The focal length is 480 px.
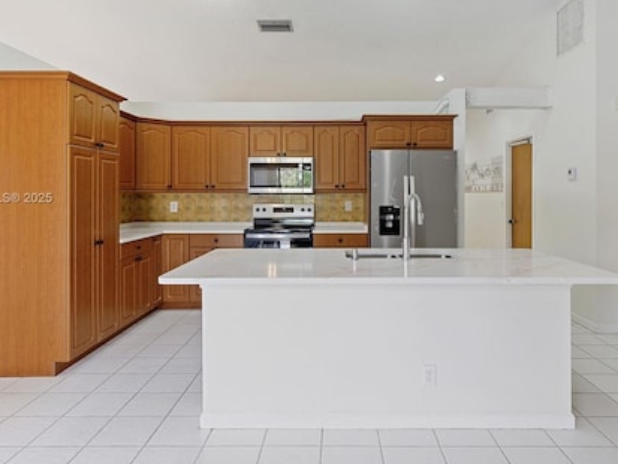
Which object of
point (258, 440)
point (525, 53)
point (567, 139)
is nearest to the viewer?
point (258, 440)

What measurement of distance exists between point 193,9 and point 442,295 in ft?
11.6

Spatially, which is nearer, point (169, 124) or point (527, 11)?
point (527, 11)

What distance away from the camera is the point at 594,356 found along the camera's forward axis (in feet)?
11.9

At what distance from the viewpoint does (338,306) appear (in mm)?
2674

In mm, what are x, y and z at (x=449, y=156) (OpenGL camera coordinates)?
(1527, 821, -5093)

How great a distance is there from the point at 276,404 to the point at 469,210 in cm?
630

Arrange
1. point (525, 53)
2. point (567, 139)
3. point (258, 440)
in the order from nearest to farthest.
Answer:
point (258, 440) → point (567, 139) → point (525, 53)

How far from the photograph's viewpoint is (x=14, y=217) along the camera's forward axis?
11.8ft

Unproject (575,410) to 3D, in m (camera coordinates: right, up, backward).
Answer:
(1.54, -1.03, -2.77)

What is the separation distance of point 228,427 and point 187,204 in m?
3.99

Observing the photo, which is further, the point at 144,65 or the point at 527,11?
the point at 144,65

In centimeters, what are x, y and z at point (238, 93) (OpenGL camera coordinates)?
(-91, 183, -631)

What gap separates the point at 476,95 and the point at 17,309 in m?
4.58

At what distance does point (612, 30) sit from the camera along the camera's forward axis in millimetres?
3967

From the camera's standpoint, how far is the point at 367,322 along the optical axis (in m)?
2.66

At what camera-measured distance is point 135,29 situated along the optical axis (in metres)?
4.89

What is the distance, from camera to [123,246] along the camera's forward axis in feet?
15.1

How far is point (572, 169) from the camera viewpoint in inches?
175

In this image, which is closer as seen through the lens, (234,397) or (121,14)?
(234,397)

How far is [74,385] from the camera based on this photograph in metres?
3.42

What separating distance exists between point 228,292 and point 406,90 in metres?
4.60

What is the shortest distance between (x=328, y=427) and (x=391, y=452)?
395mm
